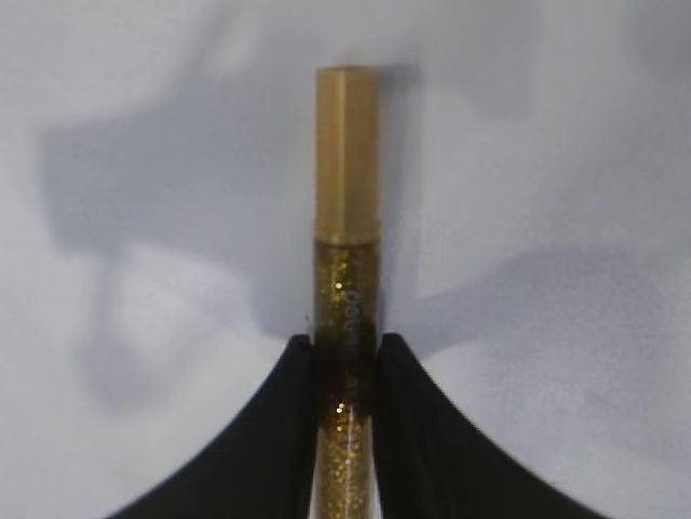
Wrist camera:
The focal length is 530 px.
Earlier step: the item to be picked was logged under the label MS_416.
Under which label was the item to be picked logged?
MS_416
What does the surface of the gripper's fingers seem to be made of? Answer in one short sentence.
The fingers seem to be made of a dark, matte plastic or rubber.
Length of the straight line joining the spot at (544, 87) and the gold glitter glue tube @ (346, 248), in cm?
4.9 cm
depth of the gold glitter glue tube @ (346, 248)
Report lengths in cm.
10.4 cm
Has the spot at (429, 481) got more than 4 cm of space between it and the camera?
Yep
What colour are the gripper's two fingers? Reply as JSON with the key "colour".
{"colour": "black"}
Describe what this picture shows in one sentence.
A slim tube with gold glitter inside and a gold cap is between two dark gripper fingers, above a pale surface with soft shadows.
